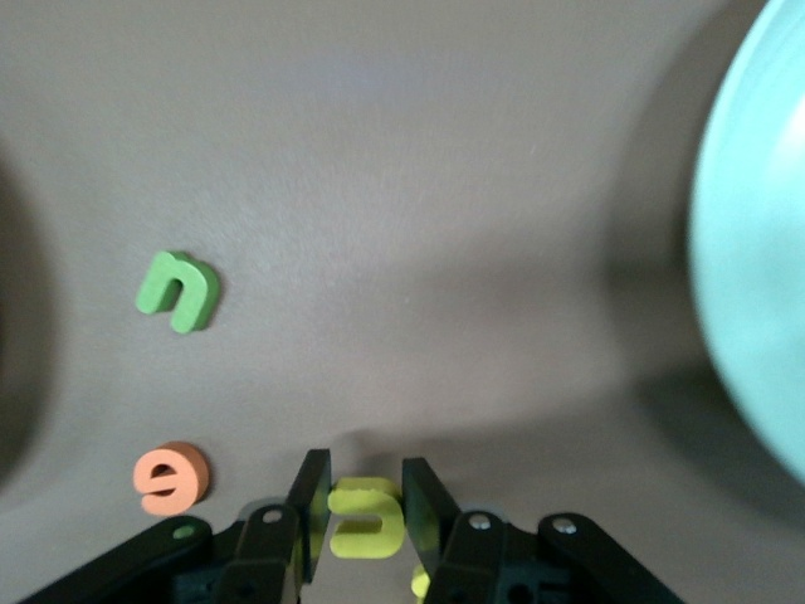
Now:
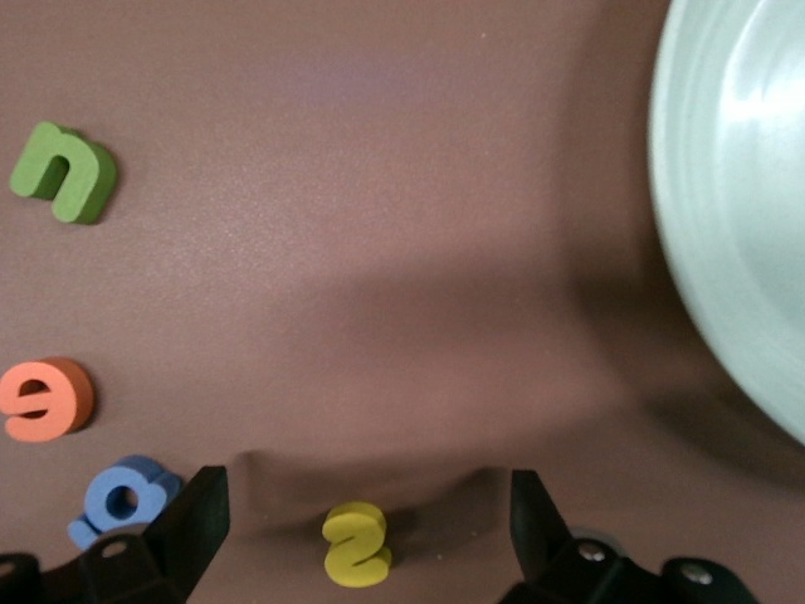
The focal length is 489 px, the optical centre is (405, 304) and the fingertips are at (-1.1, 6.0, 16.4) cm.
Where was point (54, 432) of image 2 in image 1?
[183, 505]
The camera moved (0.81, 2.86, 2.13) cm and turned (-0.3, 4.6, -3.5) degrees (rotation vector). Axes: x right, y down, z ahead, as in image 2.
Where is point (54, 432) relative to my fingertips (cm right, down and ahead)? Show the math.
Match in image 1: (183, 505)
Lens distortion: small
With the camera's turn undone = (183, 505) rotated by (0.3, -4.6, 3.5) degrees = (122, 495)
Shift in x = 122 − 54 = 68 px
Pixels from centre = 122 − 405 = -283 px
Depth = (focal length × move right − pixels from centre × move ahead) / shift = (489 × 0.81 − (-283) × 2.13) / 68 = (396.09 − (-602.79)) / 68 = 998.88 / 68 = 14.7 cm
Right of the camera ≈ -10.7 cm
Down from the camera ≈ 3.9 cm
From the fingertips = (right, down, depth) − fingertips = (-10.7, 3.9, 14.7) − (-1.1, 6.0, 16.4) = (-9.6, -2.1, -1.7) cm
Is that point where the fingertips would close? no
